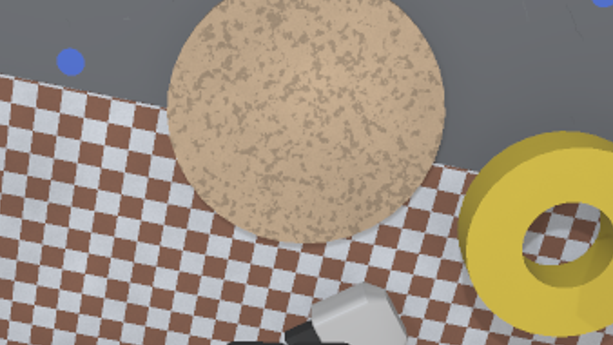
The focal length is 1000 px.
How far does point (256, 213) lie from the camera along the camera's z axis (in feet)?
1.170

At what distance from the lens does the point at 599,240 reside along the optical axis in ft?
1.190

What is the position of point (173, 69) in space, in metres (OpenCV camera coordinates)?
(-0.045, -0.034, 0.339)

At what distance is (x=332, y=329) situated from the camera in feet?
1.176

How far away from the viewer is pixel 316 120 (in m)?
0.346

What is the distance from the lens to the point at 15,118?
1.142ft

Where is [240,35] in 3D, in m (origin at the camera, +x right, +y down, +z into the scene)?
(-0.022, -0.045, 0.336)

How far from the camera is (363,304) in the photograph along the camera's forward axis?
0.356 m

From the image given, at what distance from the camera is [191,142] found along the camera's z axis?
1.141ft

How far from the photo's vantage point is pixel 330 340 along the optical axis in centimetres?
36.0
